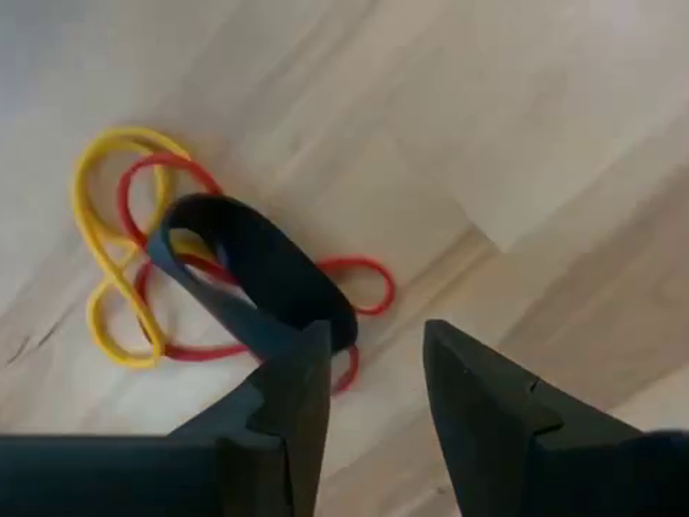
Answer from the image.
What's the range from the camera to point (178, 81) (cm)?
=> 11 cm
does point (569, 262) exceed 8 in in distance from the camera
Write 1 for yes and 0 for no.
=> 0
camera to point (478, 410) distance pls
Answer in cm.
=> 8 cm
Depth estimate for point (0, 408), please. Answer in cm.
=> 15 cm
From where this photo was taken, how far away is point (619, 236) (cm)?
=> 11 cm
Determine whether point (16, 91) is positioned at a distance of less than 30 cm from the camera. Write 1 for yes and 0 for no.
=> 1
